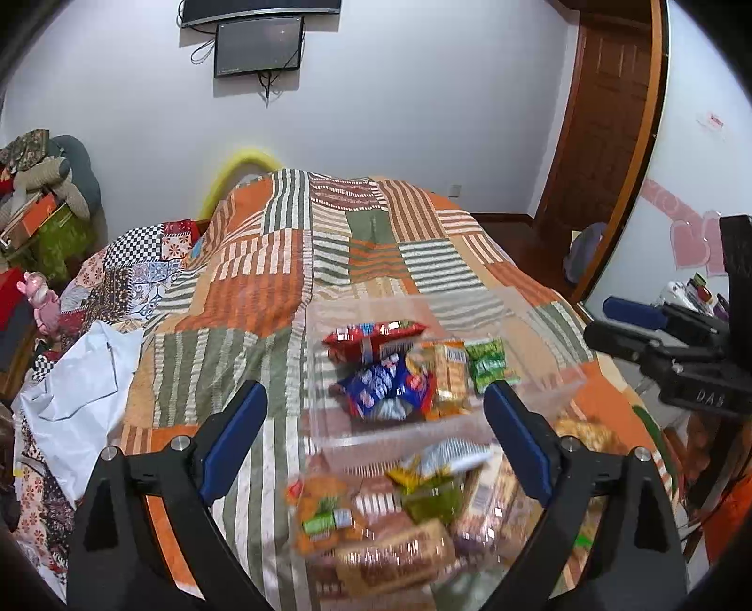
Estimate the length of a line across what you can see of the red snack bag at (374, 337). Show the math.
Real size ≈ 3.5 cm
Edges: (373, 323), (377, 361)
Size in pixels = √((377 - 373)² + (361 - 323)²) = 38 px
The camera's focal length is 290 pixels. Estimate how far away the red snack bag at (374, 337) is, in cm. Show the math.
Depth = focal length · real size / size in pixels = 290 · 3.5 / 38 = 26.7 cm
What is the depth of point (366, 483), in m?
0.220
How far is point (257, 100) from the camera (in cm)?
103.2
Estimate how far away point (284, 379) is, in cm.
29.6
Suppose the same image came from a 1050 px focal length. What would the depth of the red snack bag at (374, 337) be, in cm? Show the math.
Depth = focal length · real size / size in pixels = 1050 · 3.5 / 38 = 96.7 cm
